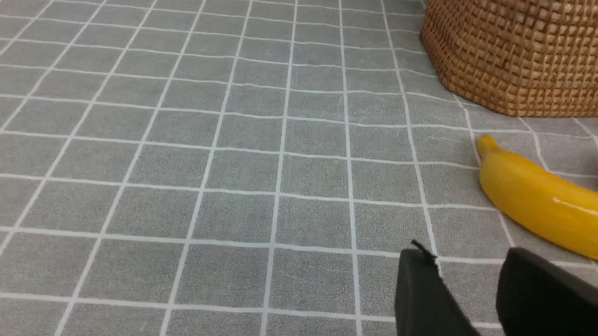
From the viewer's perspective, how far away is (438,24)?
37.0cm

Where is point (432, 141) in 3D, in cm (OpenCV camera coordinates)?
(9.6, -2.3, 31.0)

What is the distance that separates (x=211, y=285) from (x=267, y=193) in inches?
2.73

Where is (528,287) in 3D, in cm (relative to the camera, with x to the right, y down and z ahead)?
(5.5, 2.8, 10.3)

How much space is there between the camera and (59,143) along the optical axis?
28.0cm

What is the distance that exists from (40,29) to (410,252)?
1.334 feet

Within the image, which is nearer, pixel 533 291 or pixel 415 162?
pixel 533 291

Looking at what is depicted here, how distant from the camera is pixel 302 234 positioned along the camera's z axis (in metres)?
0.243

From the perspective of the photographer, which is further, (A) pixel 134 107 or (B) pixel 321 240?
(A) pixel 134 107

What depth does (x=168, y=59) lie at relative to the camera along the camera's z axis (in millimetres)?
363

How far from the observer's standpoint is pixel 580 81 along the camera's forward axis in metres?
0.321

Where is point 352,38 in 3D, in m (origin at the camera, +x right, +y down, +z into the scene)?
(0.050, -0.133, 0.415)

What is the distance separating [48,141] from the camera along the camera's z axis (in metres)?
0.280

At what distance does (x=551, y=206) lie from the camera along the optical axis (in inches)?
9.41

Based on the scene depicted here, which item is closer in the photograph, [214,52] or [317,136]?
[317,136]

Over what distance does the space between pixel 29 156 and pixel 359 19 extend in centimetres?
32.8

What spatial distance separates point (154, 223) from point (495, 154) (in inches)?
8.42

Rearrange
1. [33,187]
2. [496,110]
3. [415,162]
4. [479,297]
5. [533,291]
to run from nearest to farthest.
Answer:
[533,291] < [479,297] < [33,187] < [415,162] < [496,110]

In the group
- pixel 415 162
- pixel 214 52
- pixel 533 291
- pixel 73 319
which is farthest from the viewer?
pixel 214 52

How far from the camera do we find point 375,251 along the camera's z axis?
239 mm

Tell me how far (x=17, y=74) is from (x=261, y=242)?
9.79 inches

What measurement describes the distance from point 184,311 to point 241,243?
4.7cm

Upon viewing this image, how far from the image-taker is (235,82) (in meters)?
0.347
